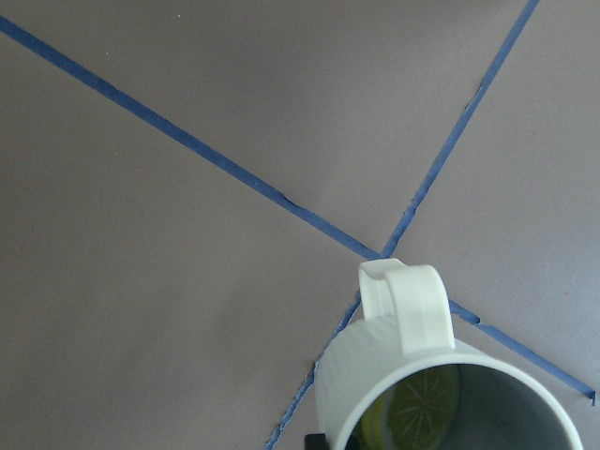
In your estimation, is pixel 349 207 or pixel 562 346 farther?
pixel 562 346

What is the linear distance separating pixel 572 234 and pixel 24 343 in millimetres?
508

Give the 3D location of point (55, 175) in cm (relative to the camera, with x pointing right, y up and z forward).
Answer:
(-18.3, 3.9, 32.5)

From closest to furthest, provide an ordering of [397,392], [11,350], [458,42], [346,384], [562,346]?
[346,384], [397,392], [11,350], [458,42], [562,346]

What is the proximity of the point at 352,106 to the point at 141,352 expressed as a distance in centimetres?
27.0

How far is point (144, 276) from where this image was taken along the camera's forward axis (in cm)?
34.8

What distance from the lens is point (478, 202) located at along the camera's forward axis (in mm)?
415

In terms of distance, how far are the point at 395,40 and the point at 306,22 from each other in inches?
3.16

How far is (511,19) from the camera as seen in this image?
40.2 cm

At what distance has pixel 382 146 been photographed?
38.5 cm

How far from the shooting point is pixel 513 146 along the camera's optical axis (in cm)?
41.7

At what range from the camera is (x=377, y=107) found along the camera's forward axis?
1.248ft

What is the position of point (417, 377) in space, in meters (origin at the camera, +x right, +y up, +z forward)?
(0.058, -0.075, 0.217)

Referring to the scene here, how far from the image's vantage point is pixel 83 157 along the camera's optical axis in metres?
0.33

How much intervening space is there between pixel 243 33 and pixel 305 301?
22.8 cm

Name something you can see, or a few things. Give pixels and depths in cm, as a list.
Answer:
- lemon (412, 416): 21.9 cm

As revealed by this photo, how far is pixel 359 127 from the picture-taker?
378 mm

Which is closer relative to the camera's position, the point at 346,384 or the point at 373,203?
the point at 346,384
